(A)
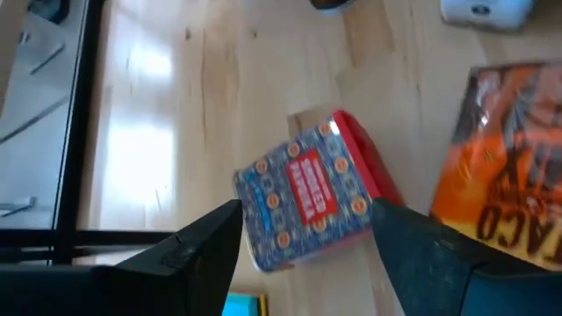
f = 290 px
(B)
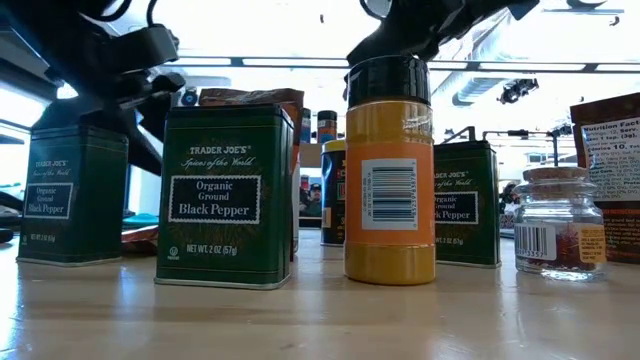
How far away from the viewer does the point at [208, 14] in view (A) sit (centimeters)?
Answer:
about 30.6 centimetres
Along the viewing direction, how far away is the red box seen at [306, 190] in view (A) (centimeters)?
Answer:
about 14.8 centimetres
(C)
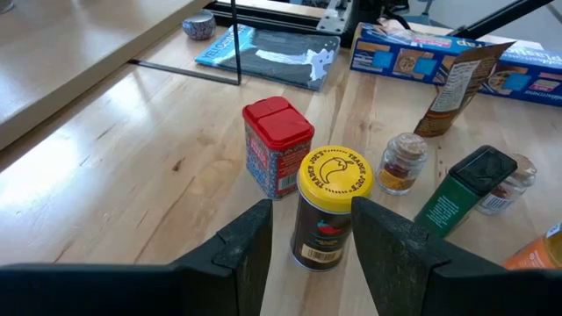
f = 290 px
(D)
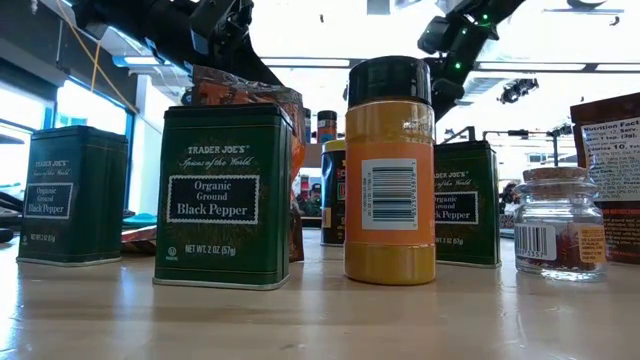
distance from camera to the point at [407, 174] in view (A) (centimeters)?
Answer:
about 16.8 centimetres
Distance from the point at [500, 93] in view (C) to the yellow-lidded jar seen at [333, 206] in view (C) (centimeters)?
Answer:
about 43.3 centimetres
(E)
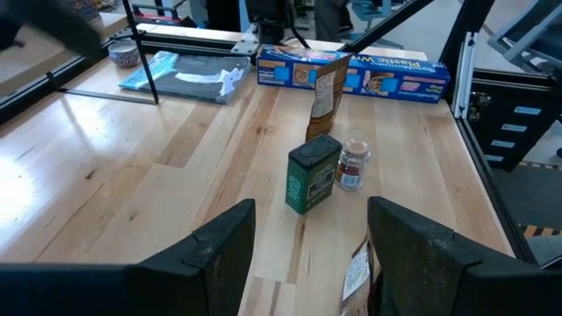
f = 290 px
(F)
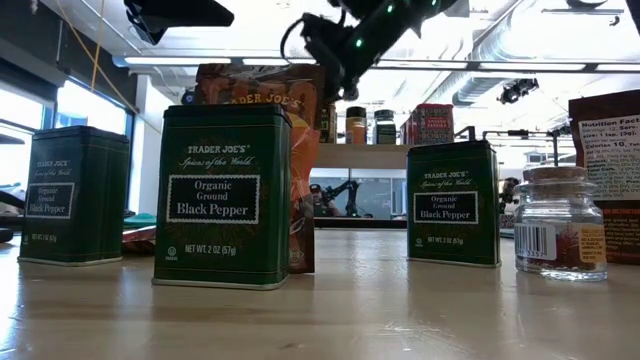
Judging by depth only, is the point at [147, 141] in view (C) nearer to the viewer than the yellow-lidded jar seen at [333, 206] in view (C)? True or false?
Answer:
false
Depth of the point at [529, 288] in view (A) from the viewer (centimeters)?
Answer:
about 4.5 centimetres
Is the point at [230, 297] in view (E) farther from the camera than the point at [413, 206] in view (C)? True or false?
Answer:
false
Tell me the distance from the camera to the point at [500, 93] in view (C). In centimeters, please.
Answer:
about 44.2 centimetres
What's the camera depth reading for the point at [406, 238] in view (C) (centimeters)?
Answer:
about 7.0 centimetres
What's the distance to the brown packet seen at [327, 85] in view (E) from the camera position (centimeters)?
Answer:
about 38.7 centimetres
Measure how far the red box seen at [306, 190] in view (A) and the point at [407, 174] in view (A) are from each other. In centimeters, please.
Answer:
about 6.5 centimetres
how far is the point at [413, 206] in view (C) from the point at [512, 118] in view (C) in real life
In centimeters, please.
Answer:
about 25.4 centimetres
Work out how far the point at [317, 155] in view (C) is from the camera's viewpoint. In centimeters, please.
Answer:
about 19.3 centimetres
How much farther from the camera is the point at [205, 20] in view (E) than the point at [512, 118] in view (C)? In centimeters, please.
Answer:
195.7 centimetres
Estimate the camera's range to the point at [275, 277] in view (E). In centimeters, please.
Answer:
about 28.3 centimetres
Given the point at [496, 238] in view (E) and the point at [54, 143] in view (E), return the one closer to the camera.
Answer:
the point at [496, 238] in view (E)
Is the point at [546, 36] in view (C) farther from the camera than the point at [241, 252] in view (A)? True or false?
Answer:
true
